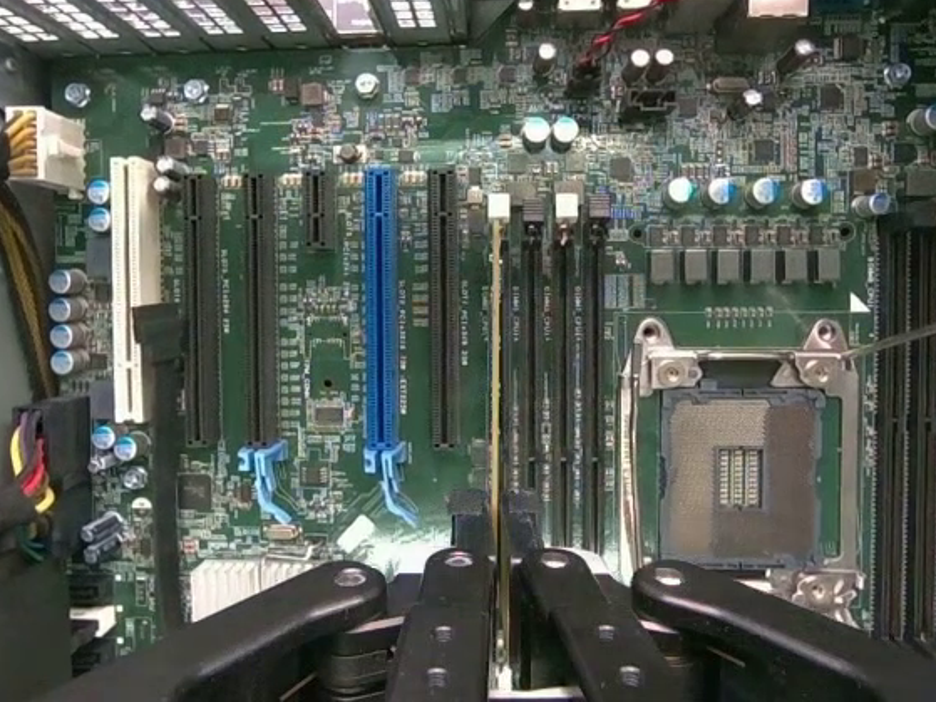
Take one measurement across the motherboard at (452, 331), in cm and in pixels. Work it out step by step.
Actual span ≈ 27.8 cm
Endpoints: (68, 343), (910, 318)
Span in pixels = √((910 - 68)² + (343 - 318)²) = 842 px
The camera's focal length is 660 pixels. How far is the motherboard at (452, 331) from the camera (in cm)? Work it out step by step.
Depth = focal length × actual span / span in pixels = 660 × 27.8 / 842 = 21.8 cm
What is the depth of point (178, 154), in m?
0.223
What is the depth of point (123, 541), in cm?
22.9
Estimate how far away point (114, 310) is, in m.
0.211
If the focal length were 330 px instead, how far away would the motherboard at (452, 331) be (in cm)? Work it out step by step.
Depth = focal length × actual span / span in pixels = 330 × 27.8 / 842 = 10.9 cm
